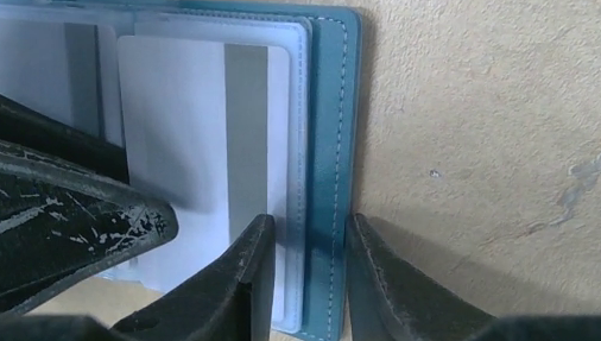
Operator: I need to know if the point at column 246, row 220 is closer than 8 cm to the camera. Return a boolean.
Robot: false
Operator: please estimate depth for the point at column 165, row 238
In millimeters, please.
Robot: approximately 151 mm
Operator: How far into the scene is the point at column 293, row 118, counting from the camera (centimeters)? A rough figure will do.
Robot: approximately 14 cm
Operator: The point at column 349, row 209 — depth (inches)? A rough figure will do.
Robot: approximately 6 in
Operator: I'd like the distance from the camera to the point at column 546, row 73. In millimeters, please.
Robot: approximately 119 mm
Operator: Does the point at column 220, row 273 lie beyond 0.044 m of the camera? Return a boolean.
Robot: true
